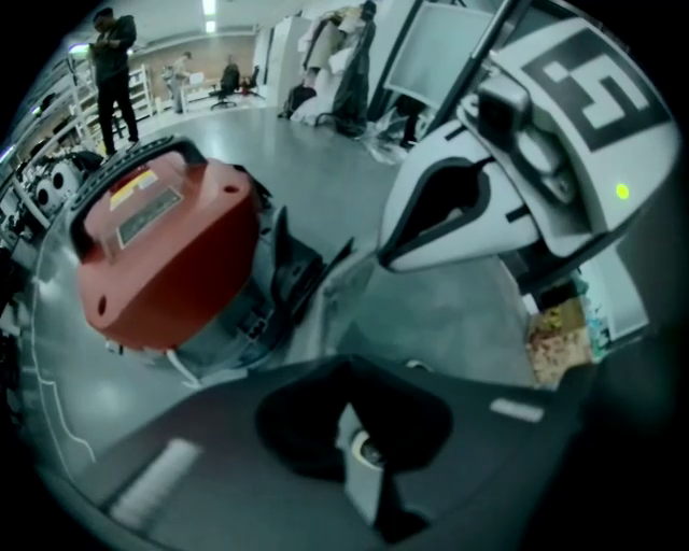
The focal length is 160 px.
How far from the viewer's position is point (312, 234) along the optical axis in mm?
610

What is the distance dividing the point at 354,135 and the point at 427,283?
1.452m

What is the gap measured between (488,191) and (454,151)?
0.118 feet

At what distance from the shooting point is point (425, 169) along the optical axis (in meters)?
0.086

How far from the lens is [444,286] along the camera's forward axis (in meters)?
0.673

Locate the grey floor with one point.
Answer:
(453,313)

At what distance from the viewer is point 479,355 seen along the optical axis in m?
0.567

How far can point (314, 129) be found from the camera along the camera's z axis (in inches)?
45.38

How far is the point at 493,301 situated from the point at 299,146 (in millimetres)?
1592

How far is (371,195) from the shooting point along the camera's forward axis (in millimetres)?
846

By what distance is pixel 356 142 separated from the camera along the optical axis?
119.7 cm

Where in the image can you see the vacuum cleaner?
(162, 242)

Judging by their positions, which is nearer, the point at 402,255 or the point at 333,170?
the point at 402,255

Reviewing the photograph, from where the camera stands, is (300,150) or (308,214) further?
(300,150)

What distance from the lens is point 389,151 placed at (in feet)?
4.073

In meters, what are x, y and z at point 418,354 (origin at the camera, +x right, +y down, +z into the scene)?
(0.248, 0.276, 0.498)

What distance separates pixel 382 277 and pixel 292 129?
1456 mm

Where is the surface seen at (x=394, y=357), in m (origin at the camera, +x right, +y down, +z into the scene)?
(0.155, 0.265, 0.472)

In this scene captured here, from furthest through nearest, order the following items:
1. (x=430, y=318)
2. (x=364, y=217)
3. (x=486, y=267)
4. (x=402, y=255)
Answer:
(x=486, y=267)
(x=364, y=217)
(x=430, y=318)
(x=402, y=255)
